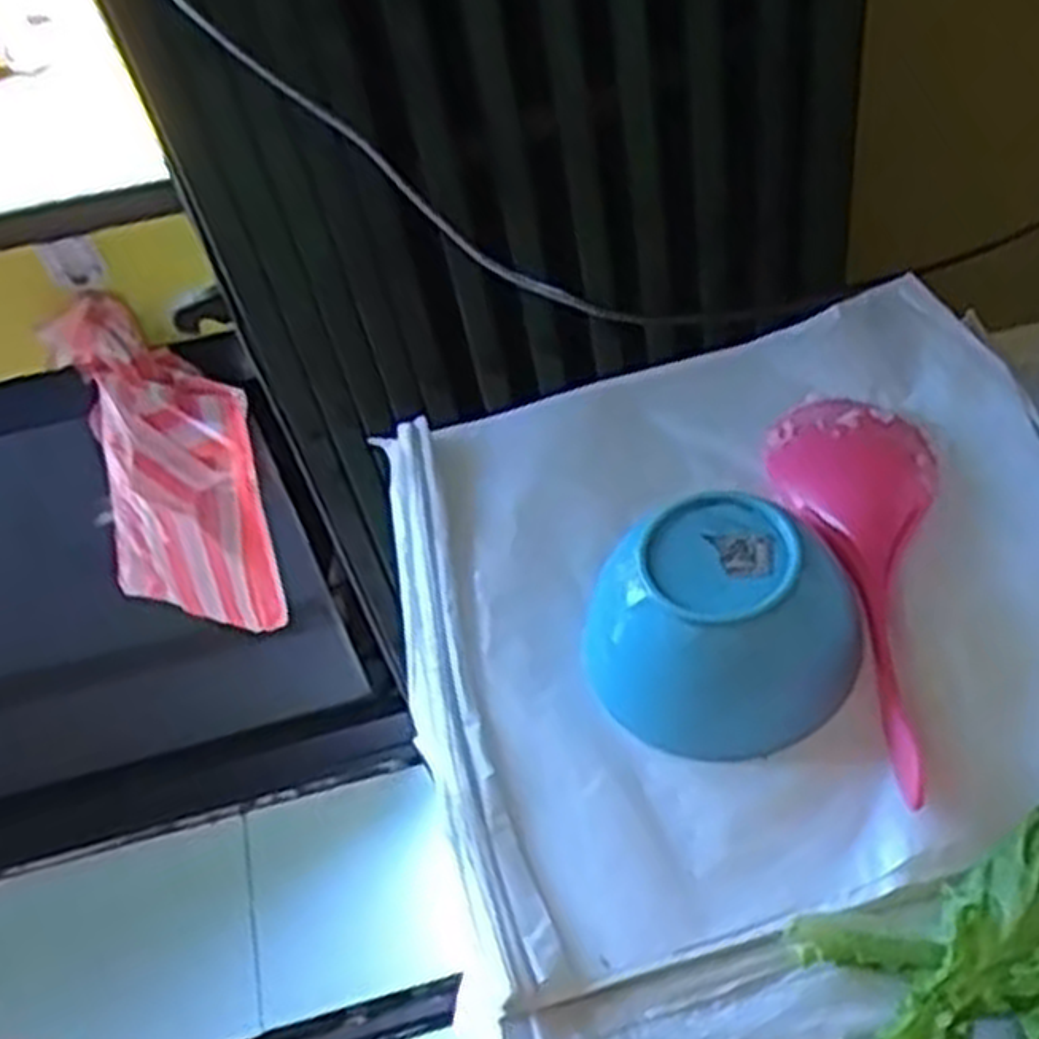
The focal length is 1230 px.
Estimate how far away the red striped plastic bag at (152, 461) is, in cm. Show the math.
Endpoints: (118, 298), (219, 625)
Real size ≈ 29.5 cm
Size in pixels = √((219 − 118)² + (625 − 298)²) = 342 px
Depth = focal length × real size / size in pixels = 1230 × 29.5 / 342 = 106.1 cm
